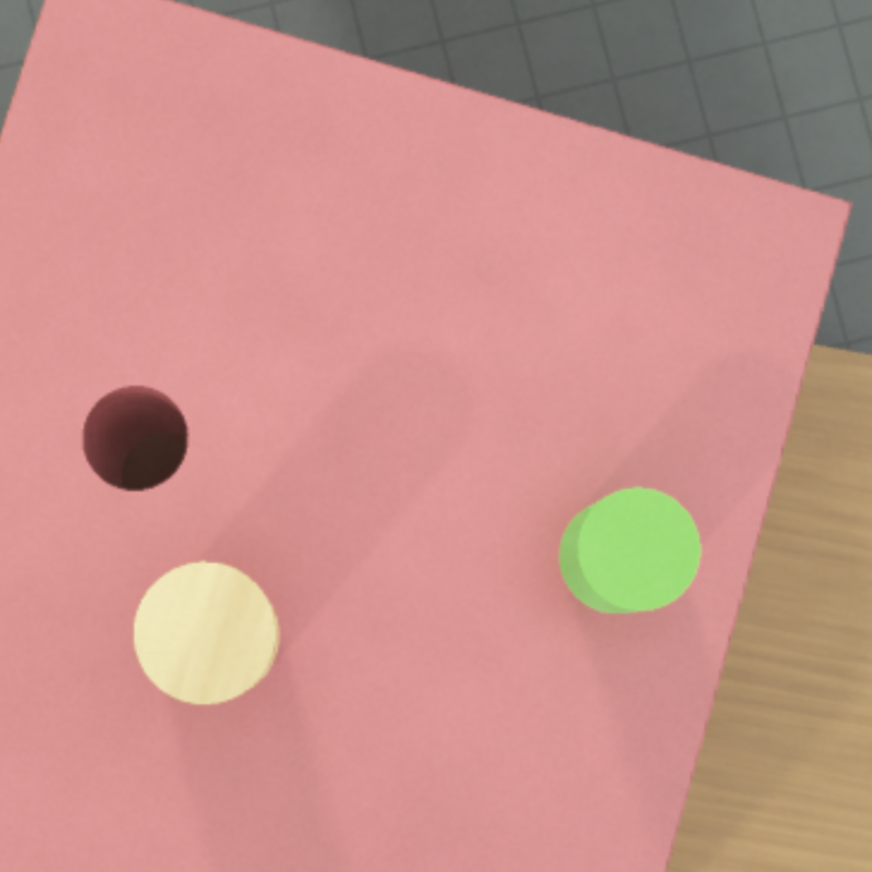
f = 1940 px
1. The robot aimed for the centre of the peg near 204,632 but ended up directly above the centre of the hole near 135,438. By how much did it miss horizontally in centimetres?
3.5
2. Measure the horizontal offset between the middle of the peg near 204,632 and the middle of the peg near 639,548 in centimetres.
6.7
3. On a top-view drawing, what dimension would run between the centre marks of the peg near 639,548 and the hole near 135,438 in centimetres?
8.1
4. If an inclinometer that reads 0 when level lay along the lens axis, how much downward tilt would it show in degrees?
83
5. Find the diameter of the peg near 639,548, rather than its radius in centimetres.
1.9
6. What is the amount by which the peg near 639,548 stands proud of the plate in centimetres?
2.3
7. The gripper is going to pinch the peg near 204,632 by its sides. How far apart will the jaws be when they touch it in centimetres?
2.1
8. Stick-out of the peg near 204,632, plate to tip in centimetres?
3.5
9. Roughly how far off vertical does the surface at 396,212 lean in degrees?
90
